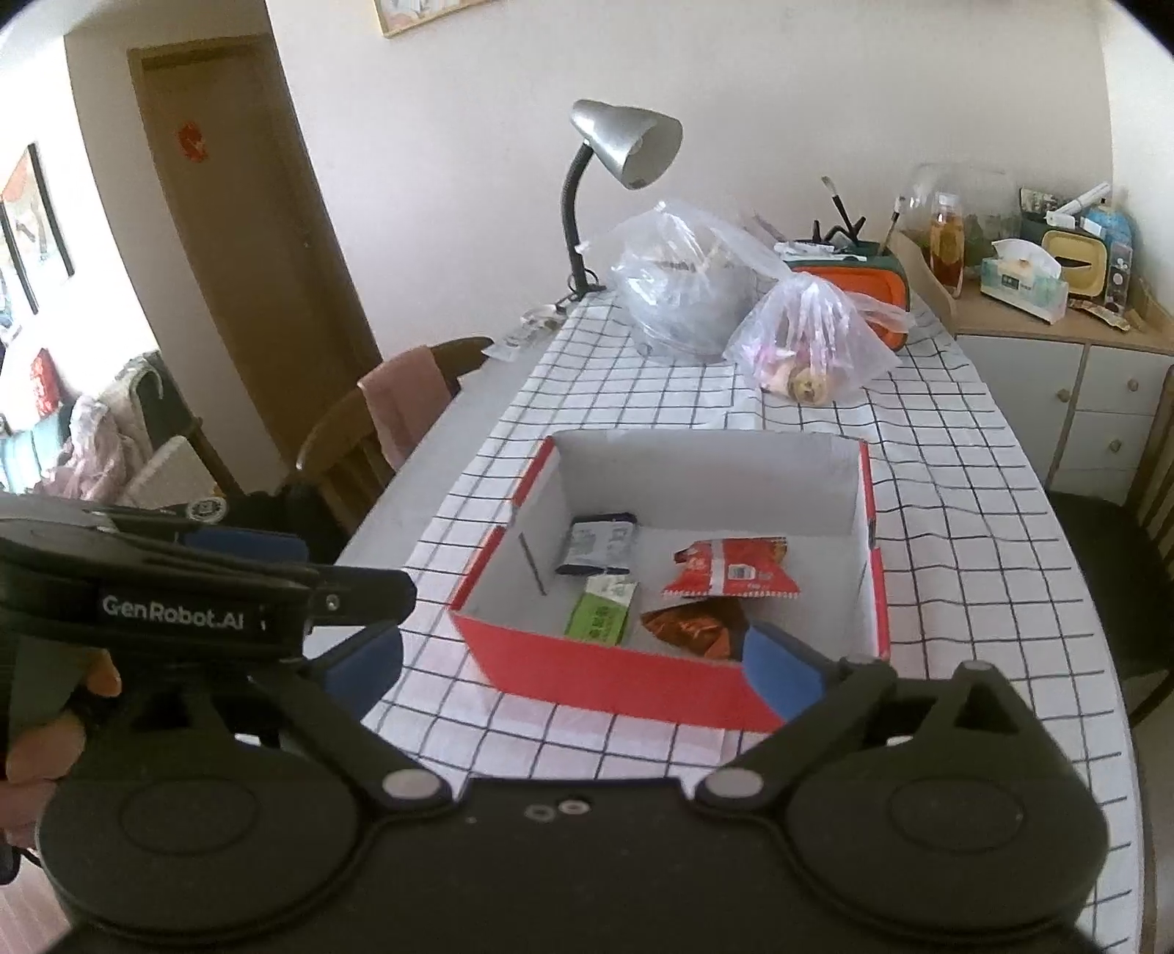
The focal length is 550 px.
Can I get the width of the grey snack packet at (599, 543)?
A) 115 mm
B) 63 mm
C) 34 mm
B)
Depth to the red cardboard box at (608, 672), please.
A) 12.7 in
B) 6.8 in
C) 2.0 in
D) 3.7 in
A)
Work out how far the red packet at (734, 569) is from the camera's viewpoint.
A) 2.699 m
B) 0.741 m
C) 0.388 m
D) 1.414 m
C)
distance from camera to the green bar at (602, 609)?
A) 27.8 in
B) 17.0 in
B)
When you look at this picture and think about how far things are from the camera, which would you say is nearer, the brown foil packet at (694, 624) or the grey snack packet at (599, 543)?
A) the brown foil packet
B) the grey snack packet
A)
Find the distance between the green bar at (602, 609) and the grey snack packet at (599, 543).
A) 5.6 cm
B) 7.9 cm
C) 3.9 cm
B)
